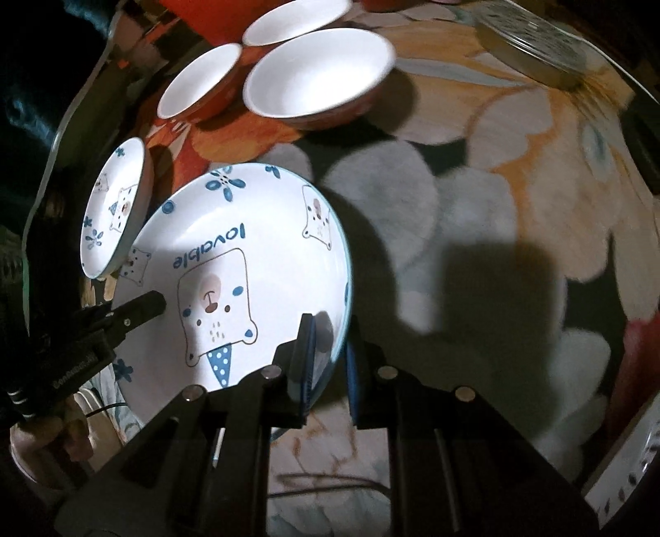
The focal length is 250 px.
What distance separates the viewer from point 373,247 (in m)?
0.15

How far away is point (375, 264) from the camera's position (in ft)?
0.50

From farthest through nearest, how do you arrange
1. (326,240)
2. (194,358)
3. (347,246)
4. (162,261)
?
(162,261) > (194,358) > (326,240) > (347,246)

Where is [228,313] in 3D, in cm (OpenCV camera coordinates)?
(-6.2, 3.3, 15.1)

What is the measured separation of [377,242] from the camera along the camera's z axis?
154 mm

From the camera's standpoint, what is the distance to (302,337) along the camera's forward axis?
0.10 meters

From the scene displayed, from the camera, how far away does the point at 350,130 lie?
0.17 metres

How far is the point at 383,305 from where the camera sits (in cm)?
14.7

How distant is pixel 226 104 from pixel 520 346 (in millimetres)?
320

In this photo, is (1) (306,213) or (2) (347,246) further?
(1) (306,213)

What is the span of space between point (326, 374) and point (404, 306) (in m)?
0.07

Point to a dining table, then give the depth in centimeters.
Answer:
(516, 174), 13.1 centimeters

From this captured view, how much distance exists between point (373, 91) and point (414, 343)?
0.15 meters

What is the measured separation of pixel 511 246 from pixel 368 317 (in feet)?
0.33

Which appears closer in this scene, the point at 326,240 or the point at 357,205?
the point at 326,240

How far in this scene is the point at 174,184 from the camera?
0.743 feet

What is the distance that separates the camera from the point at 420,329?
0.451 ft

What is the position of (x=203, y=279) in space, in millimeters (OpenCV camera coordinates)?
(-86, 12, 164)
